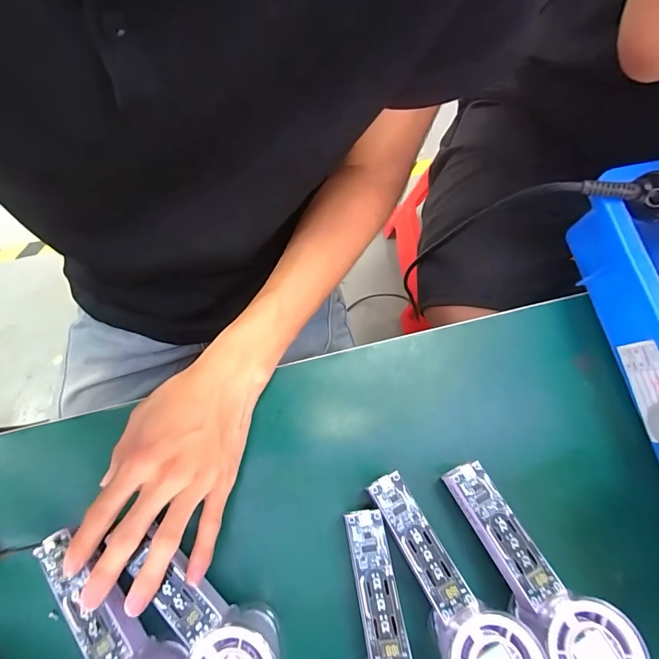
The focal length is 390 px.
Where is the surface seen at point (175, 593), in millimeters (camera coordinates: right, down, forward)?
(-103, 175, 254)

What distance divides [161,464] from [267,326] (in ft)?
0.403

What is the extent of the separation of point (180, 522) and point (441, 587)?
178 mm

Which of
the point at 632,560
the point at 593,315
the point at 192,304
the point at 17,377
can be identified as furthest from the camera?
the point at 17,377

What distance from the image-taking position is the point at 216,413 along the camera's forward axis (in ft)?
0.923

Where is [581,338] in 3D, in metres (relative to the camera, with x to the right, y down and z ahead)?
(0.224, 0.007, 0.370)

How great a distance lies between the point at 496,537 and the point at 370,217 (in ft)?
0.863

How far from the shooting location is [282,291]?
0.317 m

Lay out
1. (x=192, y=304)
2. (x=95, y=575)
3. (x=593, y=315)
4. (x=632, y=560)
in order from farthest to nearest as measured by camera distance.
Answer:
(x=192, y=304), (x=593, y=315), (x=632, y=560), (x=95, y=575)

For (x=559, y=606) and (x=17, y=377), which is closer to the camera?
(x=559, y=606)

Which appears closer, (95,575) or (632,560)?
(95,575)

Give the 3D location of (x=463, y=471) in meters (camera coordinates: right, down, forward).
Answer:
(0.095, 0.103, 0.294)

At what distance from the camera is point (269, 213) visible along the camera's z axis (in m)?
0.310

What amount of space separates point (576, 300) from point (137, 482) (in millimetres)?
398

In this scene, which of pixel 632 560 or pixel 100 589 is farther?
pixel 632 560

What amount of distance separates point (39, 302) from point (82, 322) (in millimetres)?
970

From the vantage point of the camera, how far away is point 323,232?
33.6cm

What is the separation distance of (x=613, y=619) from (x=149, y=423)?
32.0cm

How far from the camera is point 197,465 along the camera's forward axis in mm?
266

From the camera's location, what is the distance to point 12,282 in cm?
119.0

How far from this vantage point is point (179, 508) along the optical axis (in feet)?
0.844

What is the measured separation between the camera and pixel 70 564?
0.815 ft

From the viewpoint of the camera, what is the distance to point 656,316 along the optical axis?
0.974 feet
